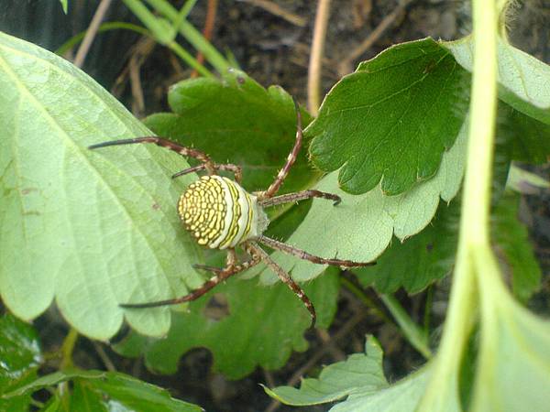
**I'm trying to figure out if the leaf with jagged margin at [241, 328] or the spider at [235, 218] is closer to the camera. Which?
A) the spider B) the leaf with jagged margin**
A

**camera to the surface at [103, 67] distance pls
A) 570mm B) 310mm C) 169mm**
C

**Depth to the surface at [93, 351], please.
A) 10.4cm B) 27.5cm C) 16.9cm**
C

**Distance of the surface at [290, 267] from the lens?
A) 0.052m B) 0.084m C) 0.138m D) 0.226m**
C

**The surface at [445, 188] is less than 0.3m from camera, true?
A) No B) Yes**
B

